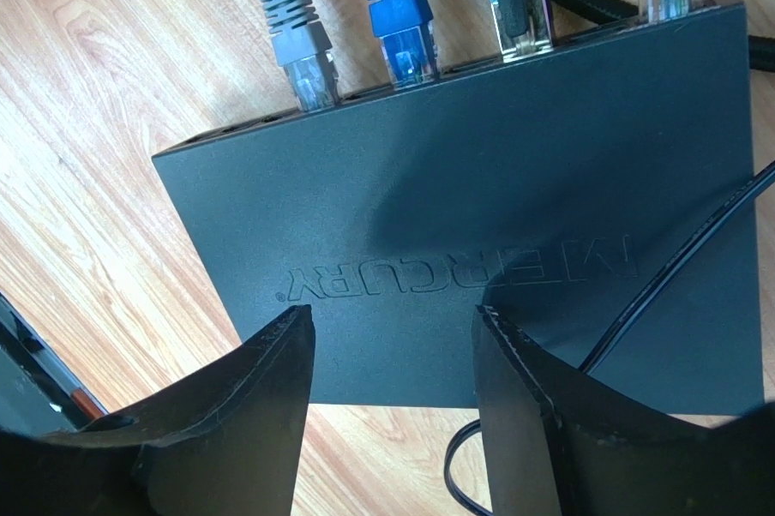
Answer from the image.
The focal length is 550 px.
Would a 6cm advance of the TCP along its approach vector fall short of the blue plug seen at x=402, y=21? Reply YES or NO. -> NO
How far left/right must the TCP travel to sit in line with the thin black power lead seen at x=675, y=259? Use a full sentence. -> I need to move sideways to line up with the thin black power lead seen at x=675, y=259, and the move is 6cm to the right.
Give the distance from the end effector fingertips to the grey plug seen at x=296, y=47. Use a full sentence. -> The distance from the fingertips to the grey plug seen at x=296, y=47 is 8cm.
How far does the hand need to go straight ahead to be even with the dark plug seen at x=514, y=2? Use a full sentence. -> To be level with the dark plug seen at x=514, y=2, the gripper must still advance 3cm.
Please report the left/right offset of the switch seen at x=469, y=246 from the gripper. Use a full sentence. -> The TCP must translate sideways to align with the switch seen at x=469, y=246, by 2cm to the right.
